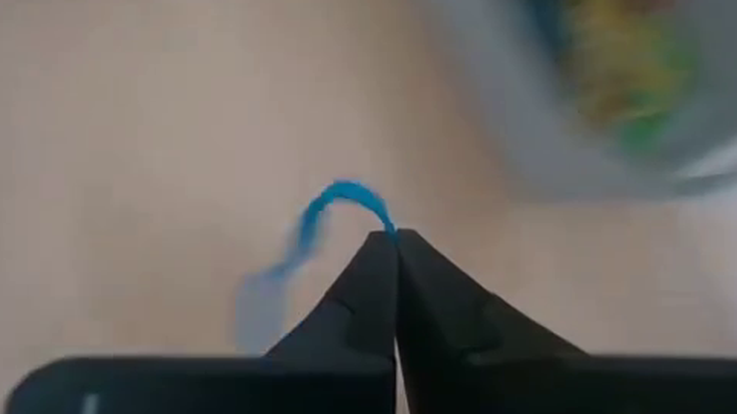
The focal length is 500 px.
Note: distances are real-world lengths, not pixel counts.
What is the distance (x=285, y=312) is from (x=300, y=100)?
0.312ft

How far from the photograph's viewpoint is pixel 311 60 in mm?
227

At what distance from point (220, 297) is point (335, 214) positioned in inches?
2.40

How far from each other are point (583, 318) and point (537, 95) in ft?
0.400

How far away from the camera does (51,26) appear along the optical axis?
195 millimetres

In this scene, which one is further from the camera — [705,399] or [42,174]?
[42,174]

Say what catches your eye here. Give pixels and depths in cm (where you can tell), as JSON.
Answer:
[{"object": "bin", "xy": [578, 58], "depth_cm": 22.2}, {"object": "blue band", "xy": [344, 188]}]

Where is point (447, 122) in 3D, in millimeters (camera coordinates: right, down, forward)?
(38, -41, 245)

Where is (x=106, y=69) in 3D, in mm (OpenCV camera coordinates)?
(-112, -59, 201)

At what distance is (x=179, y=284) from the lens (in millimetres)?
202

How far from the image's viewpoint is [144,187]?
20.1cm

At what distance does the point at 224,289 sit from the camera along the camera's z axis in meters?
0.208

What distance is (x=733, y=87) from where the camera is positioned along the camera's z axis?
0.804 feet

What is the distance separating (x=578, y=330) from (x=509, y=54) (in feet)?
0.465

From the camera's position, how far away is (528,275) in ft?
0.819

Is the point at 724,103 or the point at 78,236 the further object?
the point at 724,103

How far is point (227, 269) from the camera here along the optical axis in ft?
0.684

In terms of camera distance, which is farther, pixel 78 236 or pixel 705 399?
pixel 78 236
